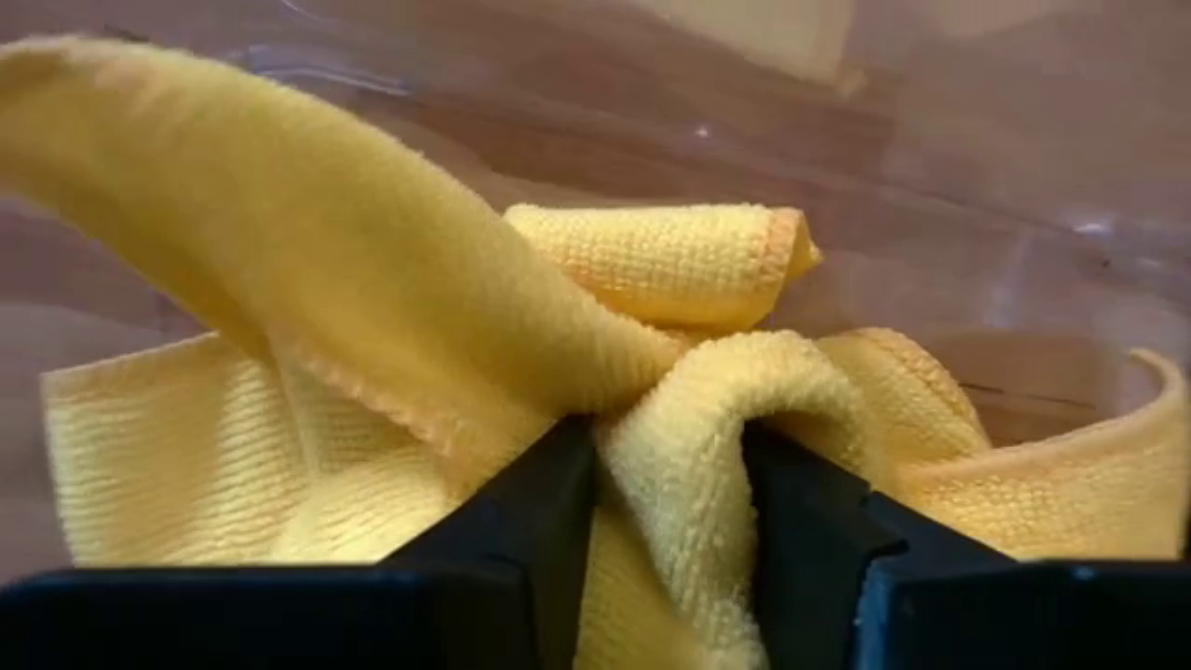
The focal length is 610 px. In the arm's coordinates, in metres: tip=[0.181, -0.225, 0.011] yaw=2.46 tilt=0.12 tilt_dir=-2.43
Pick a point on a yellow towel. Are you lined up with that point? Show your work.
Yellow towel: pixel (680, 438)
Going straight down, the gripper lands at: (664, 439)
Gap right in the image ≈ -0.001 m
Gap up in the image ≈ 0.009 m
Image right, in the arm's axes = (cos(yaw), sin(yaw)) = (cos(2.46), sin(2.46)) = (-0.777, 0.630)
Image up, in the arm's axes = (-sin(yaw), cos(yaw)) = (-0.630, -0.777)
Move = gap right · image right + gap up · image up = -0.001 · (-0.777, 0.630) + 0.009 · (-0.630, -0.777) = (-0.005, -0.008) m
Goal = tip + move = (0.181, -0.225) + (-0.005, -0.008) = (0.176, -0.233) m
Length of the move = √((-0.005)² + (-0.008)²) = 0.009 m
Lined up (within 0.02 m)? 0.009 < 0.02, so yes
